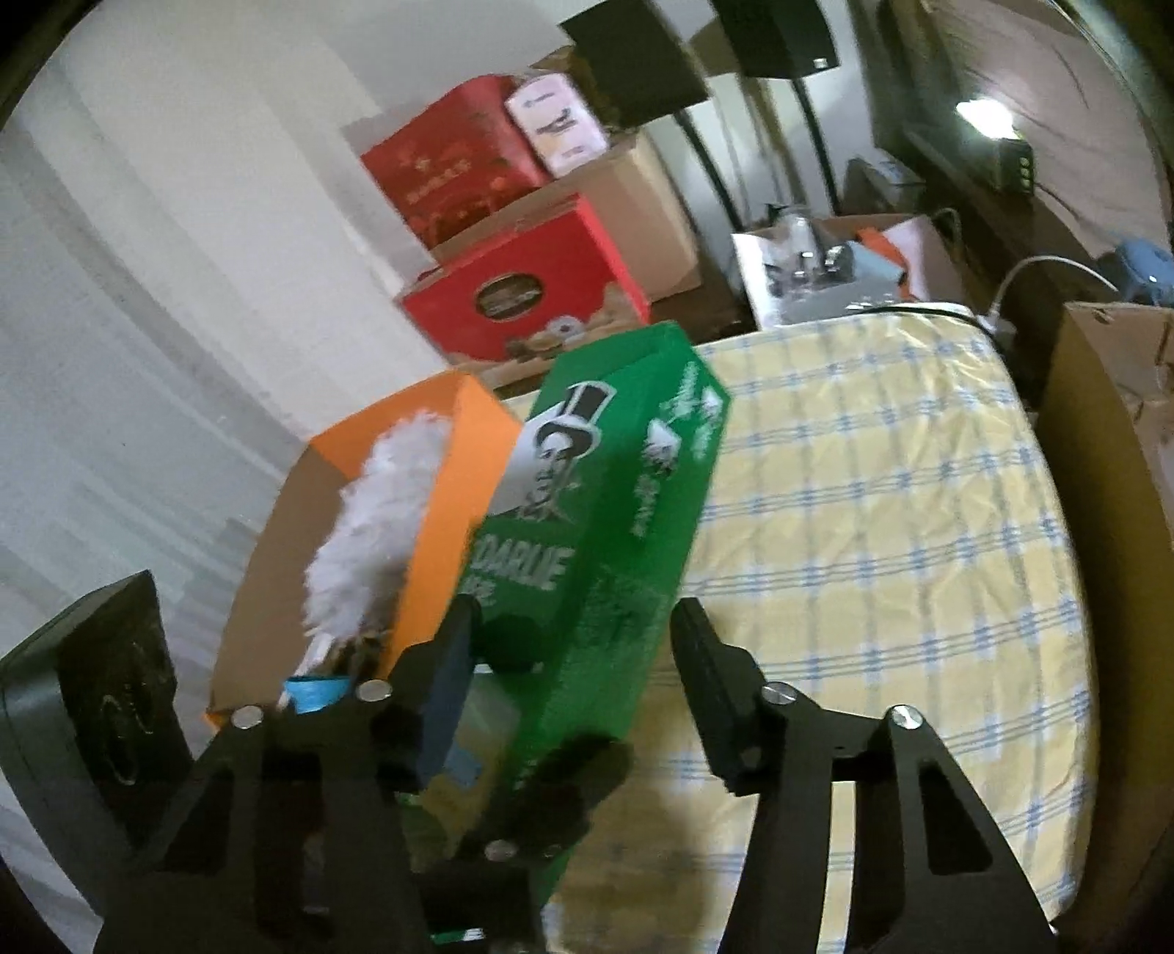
Q: What's the actual width across the green darlie toothpaste carton?
A: 6.5 cm
Q: Checking: how far is the orange box from my camera right now?
A: 33.1 cm
Q: Depth estimate for the green darlie toothpaste carton, please.
A: 11.2 cm
